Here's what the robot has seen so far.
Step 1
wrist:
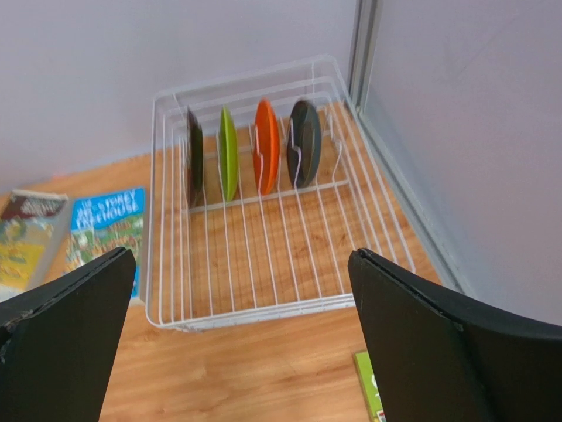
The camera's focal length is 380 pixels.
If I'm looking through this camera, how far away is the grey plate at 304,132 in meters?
0.565m.
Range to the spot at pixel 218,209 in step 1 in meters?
0.626m.
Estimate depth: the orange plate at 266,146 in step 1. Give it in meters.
0.542m.
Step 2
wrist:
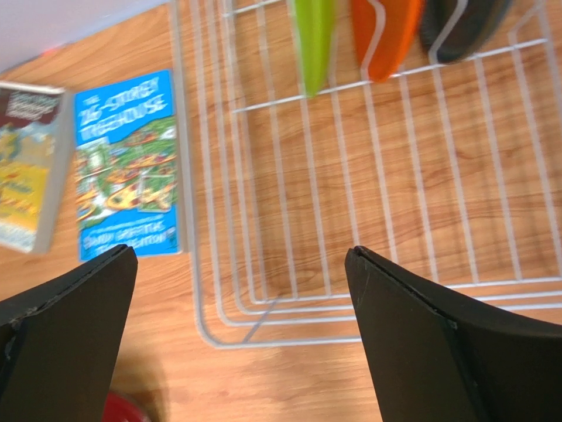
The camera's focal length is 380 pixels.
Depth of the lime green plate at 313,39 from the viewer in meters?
0.273m.
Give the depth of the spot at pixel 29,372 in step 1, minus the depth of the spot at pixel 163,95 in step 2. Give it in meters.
-0.319m.
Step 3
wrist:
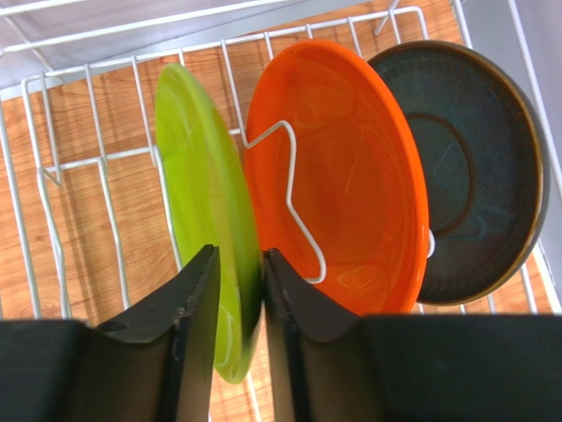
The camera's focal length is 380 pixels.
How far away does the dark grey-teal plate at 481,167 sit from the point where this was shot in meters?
0.185m.
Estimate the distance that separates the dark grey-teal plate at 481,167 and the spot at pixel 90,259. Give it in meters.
0.232m.
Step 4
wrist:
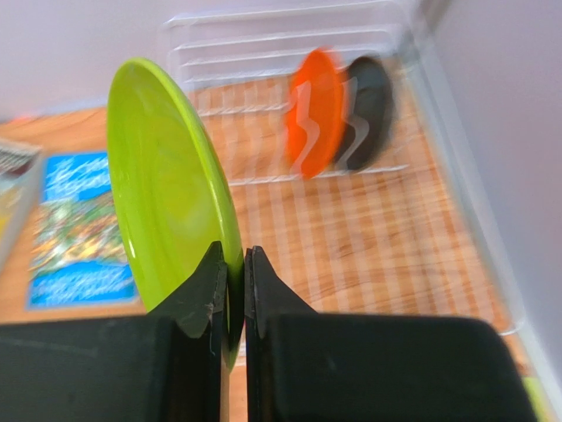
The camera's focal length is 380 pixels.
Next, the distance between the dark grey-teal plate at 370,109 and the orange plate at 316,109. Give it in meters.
0.064m.
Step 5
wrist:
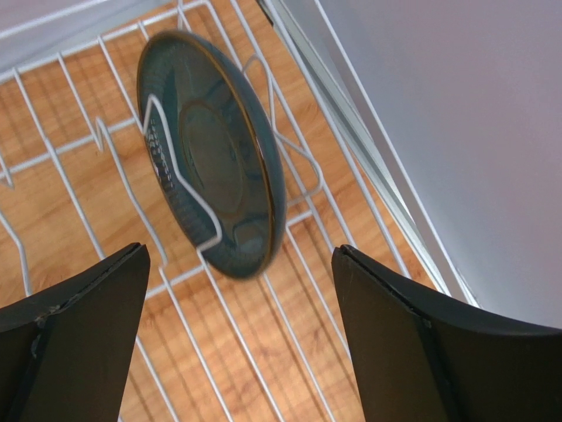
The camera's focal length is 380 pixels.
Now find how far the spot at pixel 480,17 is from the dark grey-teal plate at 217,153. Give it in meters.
0.163m.
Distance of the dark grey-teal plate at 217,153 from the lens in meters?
0.189m.
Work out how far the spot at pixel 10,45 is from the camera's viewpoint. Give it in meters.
0.232m.
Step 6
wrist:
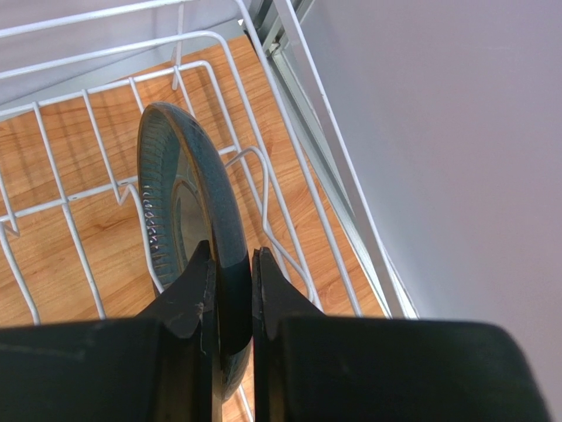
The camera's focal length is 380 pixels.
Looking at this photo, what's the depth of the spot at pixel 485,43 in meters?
0.189m.
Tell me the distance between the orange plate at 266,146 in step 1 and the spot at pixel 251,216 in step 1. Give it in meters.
0.127m.
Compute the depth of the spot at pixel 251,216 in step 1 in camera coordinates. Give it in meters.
0.616m.
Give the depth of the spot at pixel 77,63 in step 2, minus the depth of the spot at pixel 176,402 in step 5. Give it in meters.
0.193m.
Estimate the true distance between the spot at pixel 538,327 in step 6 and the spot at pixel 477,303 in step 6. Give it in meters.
0.036m.
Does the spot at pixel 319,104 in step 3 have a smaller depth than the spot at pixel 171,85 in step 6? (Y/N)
Y.
